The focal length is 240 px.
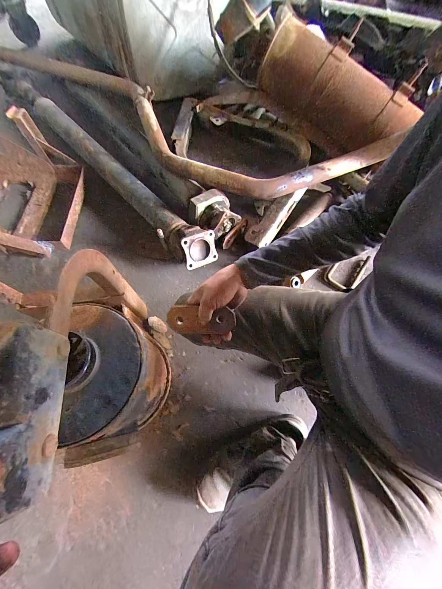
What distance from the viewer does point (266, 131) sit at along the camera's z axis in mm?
1007

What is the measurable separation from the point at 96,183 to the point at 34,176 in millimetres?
344

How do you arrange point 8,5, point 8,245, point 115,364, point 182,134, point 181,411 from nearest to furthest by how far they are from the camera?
1. point 115,364
2. point 181,411
3. point 8,245
4. point 182,134
5. point 8,5

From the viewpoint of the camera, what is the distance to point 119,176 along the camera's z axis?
0.896 meters

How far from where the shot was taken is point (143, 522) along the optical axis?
0.563 meters

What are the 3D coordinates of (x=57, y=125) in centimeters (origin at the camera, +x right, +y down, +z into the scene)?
(-72.7, -75.4, 105.3)

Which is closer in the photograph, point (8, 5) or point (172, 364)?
point (172, 364)

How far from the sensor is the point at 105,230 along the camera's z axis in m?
0.911

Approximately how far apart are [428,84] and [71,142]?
1470mm

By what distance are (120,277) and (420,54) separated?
163.9 cm

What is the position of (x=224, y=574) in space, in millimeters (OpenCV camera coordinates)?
(3, 244, 206)

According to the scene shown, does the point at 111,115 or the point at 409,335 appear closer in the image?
the point at 409,335

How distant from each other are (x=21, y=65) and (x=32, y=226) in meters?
1.110

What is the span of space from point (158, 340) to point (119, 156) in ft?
2.896

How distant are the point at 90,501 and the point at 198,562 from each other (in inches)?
19.93

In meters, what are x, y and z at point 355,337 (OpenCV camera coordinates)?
(0.173, 0.055, 0.305)

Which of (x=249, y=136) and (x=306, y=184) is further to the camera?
(x=249, y=136)

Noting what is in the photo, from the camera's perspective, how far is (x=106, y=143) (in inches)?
44.34

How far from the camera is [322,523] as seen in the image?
0.791 feet

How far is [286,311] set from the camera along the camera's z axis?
18.91 inches

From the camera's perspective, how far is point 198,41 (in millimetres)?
1054

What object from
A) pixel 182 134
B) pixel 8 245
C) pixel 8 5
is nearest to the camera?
pixel 8 245

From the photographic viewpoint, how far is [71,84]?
126.2 centimetres
